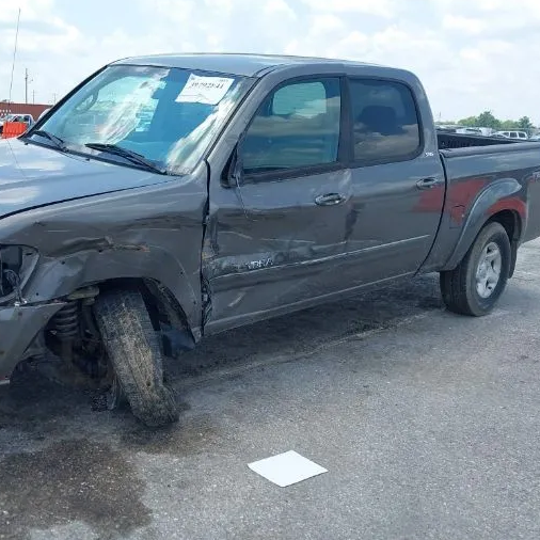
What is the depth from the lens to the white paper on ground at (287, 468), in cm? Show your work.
Opposite edges: (247, 465), (327, 471)
Physical size across the line of sight ≈ 35.8 cm
Size in the image = √((327 − 247)² + (471 − 465)²) = 80 px
Focal length ≈ 780 px
Distance from the camera = focal length × physical size / size in the image = 780 × 35.8 / 80 = 349.0 cm
